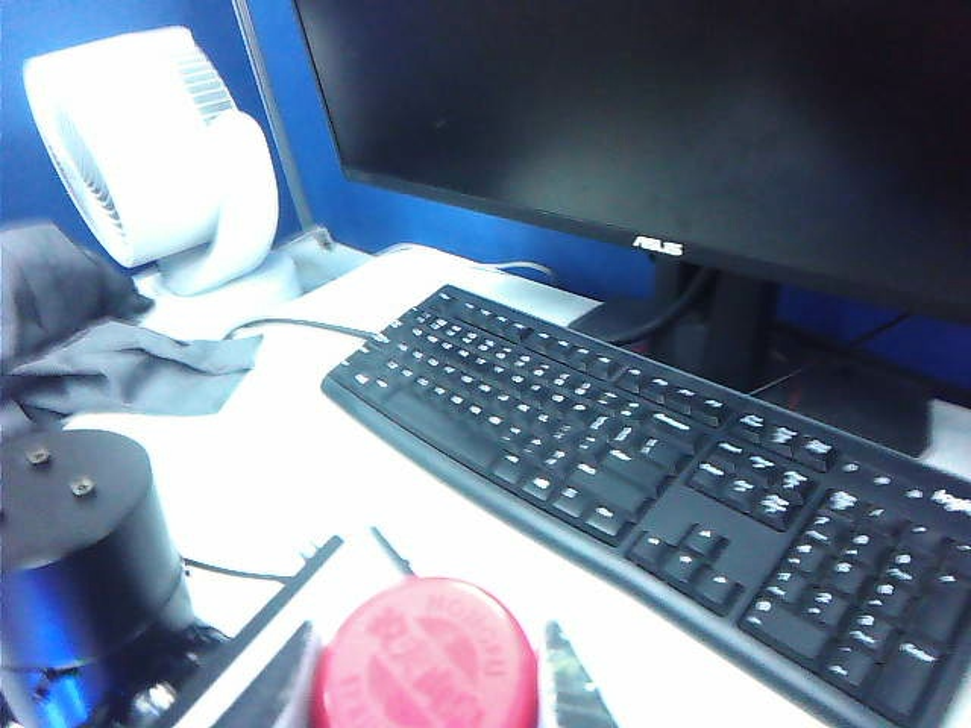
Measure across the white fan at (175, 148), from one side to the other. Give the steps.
Actual size ≈ 18.6 cm
Edges: (70, 196), (247, 117)
Size in pixels = √((247 − 70)² + (196 − 117)²) = 194 px
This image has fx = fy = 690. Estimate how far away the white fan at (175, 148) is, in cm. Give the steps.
Depth = focal length × actual size ÷ size in pixels = 690 × 18.6 ÷ 194 = 66.2 cm
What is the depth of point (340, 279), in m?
0.731
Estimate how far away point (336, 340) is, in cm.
63.0
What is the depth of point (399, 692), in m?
0.083
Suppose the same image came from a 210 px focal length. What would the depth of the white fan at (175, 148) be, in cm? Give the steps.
Depth = focal length × actual size ÷ size in pixels = 210 × 18.6 ÷ 194 = 20.1 cm
